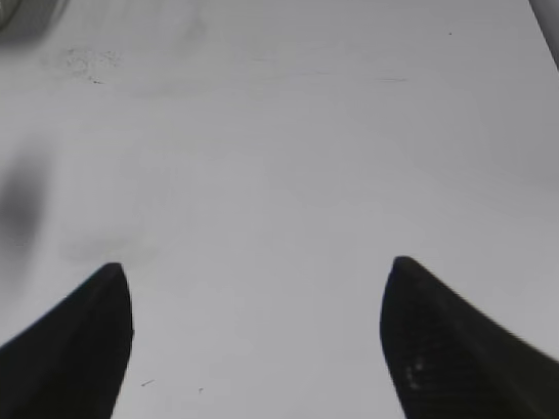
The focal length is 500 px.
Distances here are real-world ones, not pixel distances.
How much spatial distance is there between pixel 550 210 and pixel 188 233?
27.0cm

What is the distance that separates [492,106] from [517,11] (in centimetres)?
14.1

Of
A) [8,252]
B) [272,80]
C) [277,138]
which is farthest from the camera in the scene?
[272,80]

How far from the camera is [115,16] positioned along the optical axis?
0.460 m

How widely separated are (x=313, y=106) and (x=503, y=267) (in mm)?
191

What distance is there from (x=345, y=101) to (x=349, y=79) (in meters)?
0.028

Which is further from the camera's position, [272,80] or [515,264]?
[272,80]

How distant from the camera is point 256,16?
477 millimetres

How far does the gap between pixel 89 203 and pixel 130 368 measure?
12.3 centimetres

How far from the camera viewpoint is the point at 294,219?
0.364m

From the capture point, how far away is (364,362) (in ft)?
1.037

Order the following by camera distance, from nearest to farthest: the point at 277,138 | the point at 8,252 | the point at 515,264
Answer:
1. the point at 8,252
2. the point at 515,264
3. the point at 277,138

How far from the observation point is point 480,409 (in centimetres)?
7.7

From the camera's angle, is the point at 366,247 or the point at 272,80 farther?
the point at 272,80

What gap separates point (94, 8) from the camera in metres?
0.464

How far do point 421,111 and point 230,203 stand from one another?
7.30 inches

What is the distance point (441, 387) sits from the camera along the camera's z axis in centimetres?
9.1

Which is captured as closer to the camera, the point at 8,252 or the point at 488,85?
the point at 8,252

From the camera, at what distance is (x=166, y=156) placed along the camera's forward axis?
38.4cm

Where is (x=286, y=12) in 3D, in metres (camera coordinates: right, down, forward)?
(0.006, -0.190, 0.483)

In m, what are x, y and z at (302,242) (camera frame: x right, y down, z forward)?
(0.016, 0.023, 0.355)

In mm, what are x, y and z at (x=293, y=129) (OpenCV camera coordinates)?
(11, -65, 408)

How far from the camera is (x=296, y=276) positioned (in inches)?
13.43
